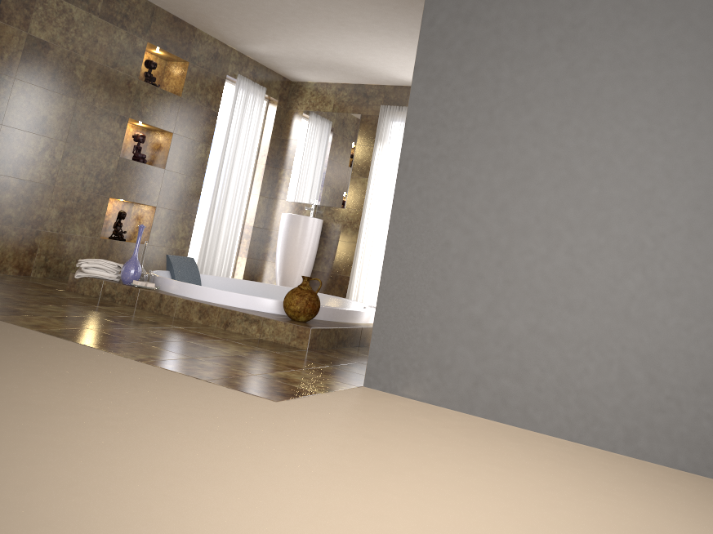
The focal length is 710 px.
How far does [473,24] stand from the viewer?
324 cm

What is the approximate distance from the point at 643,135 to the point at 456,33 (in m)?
1.01

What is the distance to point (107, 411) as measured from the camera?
2214mm

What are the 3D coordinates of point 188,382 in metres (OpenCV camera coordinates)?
(-0.63, 0.42, 2.81)

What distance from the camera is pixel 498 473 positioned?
90.8 inches

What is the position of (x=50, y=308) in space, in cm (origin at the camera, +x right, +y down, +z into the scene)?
(-171, 22, 412)

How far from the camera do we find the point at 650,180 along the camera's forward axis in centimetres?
287

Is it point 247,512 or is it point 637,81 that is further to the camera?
point 637,81

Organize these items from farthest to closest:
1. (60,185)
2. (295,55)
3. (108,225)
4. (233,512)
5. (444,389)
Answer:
(295,55), (108,225), (60,185), (444,389), (233,512)

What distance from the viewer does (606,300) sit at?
9.62 feet

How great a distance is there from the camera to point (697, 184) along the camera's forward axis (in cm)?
279

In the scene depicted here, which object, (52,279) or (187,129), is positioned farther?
(187,129)

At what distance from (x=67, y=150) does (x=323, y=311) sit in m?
2.58

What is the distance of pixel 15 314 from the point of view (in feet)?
12.1

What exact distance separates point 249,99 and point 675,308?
5.68 m

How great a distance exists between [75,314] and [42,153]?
2.04 meters

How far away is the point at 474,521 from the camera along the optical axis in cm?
183

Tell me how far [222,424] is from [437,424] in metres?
0.90

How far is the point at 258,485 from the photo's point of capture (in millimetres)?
1814

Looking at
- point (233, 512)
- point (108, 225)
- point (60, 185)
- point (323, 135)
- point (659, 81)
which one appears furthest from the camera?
point (323, 135)

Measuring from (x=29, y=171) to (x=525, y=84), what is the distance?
4008 mm

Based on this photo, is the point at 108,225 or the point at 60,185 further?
the point at 108,225

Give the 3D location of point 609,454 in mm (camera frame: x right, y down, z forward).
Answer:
(953, 685, 2861)
